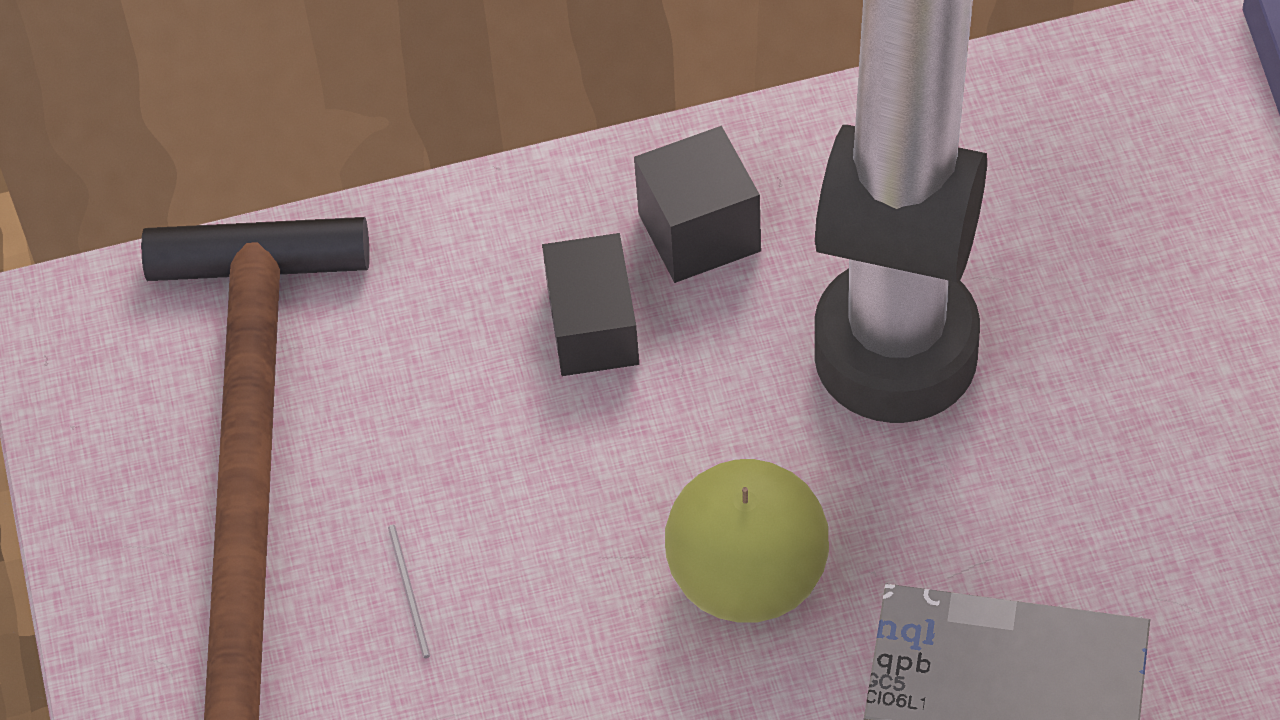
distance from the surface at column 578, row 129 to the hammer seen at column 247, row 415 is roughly 2.4 feet
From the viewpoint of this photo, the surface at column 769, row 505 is 4.5 feet away.
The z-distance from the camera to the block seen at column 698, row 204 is 4.9 feet.
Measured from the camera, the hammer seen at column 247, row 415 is 4.8 feet away.
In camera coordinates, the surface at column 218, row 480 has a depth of 4.8 feet.
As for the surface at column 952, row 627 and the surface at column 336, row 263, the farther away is the surface at column 336, row 263.
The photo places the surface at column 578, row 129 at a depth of 7.1 feet.
